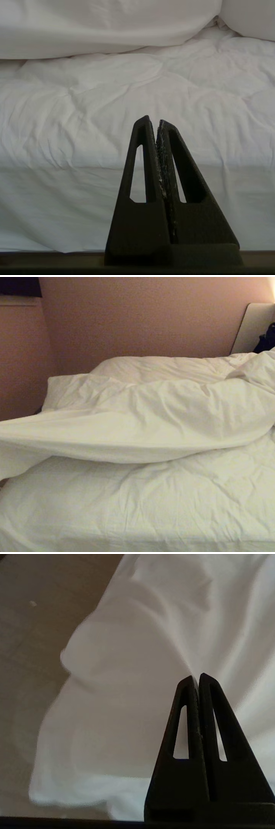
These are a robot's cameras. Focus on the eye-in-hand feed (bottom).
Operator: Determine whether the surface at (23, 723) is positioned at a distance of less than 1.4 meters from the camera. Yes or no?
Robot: Yes.
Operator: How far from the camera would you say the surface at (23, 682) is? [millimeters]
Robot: Approximately 953 millimeters.
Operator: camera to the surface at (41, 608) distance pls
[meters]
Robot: Approximately 1.068 meters.
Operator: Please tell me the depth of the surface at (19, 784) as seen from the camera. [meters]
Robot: Approximately 0.838 meters.
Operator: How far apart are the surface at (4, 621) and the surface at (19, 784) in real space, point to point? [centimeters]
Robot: Approximately 60.2 centimeters.
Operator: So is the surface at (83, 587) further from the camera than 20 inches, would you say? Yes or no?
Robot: Yes.
